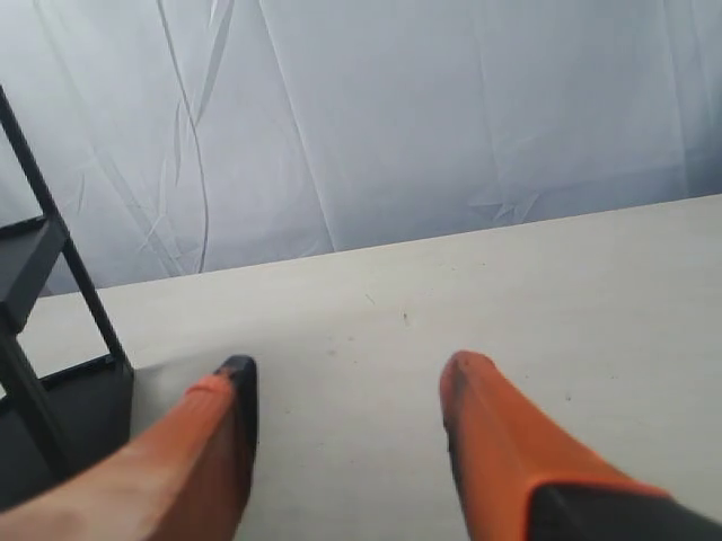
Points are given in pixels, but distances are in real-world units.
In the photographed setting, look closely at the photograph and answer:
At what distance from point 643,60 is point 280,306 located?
0.503 meters

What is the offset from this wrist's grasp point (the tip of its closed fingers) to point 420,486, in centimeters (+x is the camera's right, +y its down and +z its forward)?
(4.1, 12.6, 24.8)

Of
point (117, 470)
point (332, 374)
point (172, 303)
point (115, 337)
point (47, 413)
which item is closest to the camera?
point (117, 470)

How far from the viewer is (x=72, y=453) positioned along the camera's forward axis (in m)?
0.357

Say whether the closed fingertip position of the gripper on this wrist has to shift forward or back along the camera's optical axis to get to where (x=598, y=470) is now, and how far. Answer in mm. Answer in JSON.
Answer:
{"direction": "back", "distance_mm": 45}

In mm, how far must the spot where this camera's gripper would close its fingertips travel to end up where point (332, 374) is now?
393

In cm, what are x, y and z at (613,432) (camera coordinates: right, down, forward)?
(16.9, 12.3, 37.3)

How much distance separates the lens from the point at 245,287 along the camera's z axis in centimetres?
71.3

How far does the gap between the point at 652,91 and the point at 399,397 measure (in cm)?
47.7

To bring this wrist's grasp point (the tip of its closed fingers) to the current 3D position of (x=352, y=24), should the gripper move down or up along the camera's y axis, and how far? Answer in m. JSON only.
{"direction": "up", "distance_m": 0.299}

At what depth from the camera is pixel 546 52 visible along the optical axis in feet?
2.141

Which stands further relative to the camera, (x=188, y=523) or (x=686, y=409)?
(x=686, y=409)

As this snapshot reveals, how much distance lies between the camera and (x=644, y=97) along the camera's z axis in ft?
2.161

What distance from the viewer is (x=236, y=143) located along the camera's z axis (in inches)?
29.92

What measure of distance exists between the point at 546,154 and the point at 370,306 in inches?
12.05

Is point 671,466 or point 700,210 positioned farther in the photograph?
point 700,210

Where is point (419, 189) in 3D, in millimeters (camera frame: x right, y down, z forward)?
(80, -77, 748)

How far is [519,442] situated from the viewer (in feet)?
0.269

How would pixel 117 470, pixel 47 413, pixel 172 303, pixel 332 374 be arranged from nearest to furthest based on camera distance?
1. pixel 117 470
2. pixel 47 413
3. pixel 332 374
4. pixel 172 303

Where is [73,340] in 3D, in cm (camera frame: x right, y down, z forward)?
(-35.4, 11.7, 69.6)

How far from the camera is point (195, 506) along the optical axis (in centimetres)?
7.6

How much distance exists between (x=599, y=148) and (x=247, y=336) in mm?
479

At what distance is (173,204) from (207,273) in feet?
0.385

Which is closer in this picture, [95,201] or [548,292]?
[548,292]

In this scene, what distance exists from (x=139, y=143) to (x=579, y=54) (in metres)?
0.584

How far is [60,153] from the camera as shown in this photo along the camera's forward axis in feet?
2.664

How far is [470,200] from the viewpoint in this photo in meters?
0.743
